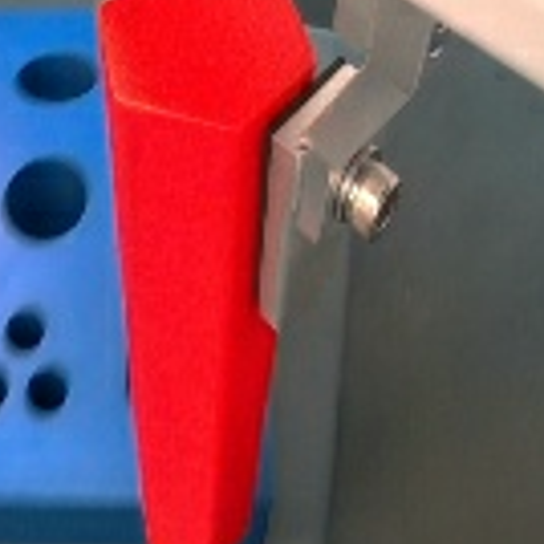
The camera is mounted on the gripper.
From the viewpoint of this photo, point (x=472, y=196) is thirty-one centimetres away.
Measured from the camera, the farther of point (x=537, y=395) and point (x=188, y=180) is point (x=537, y=395).
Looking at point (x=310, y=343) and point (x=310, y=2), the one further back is point (x=310, y=2).
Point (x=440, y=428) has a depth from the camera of twenty-seven centimetres.
